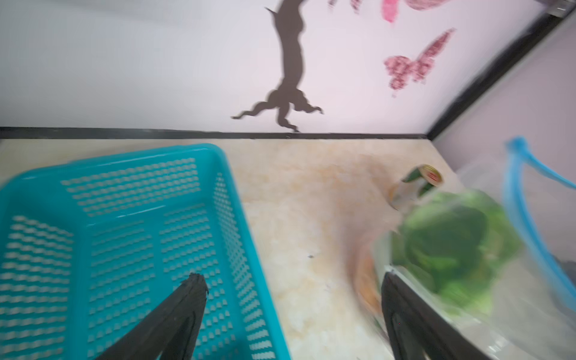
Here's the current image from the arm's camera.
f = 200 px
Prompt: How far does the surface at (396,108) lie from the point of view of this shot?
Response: 65.1 cm

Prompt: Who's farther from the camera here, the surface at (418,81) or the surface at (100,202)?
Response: the surface at (418,81)

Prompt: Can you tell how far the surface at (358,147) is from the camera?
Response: 60.7 cm

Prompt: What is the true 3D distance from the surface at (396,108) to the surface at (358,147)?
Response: 18.9 cm

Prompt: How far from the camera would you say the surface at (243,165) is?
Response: 46.7 cm

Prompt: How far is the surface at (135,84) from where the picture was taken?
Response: 39.4 cm

